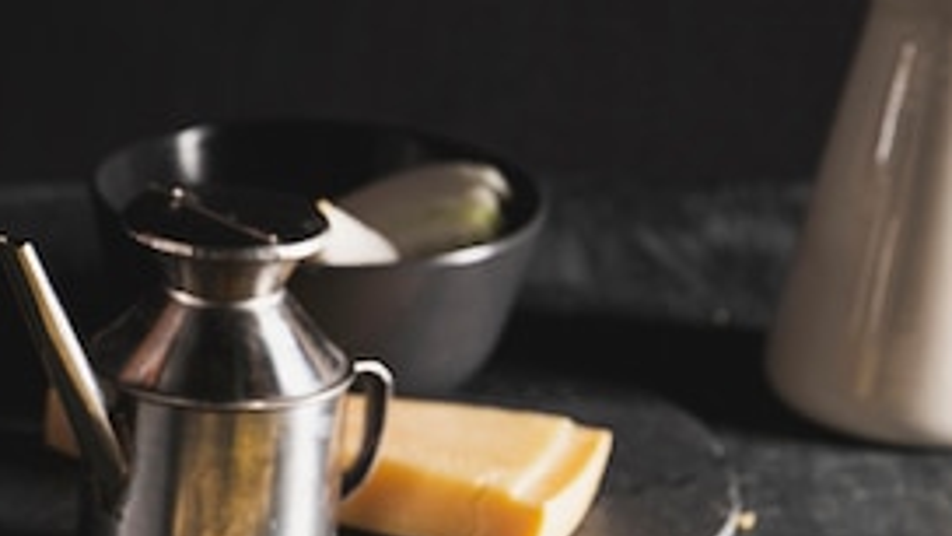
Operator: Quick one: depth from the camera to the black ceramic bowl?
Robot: about 1.58 m
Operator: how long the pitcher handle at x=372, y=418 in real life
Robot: about 0.05 m
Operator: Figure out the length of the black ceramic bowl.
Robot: about 0.15 m
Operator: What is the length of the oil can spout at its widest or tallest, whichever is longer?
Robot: about 0.09 m
